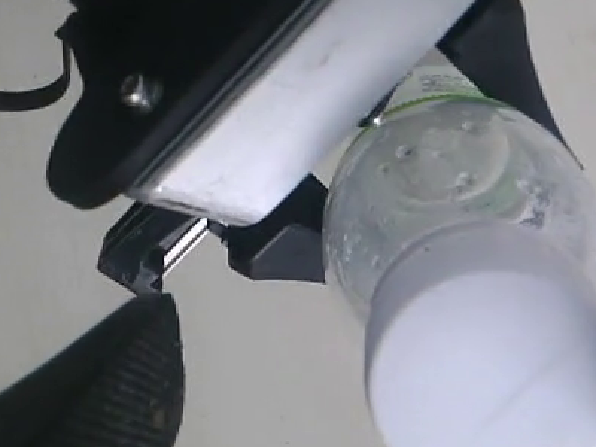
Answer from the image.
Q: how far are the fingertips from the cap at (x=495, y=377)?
The gap is 0.7in.
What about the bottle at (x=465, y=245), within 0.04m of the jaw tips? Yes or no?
Yes.
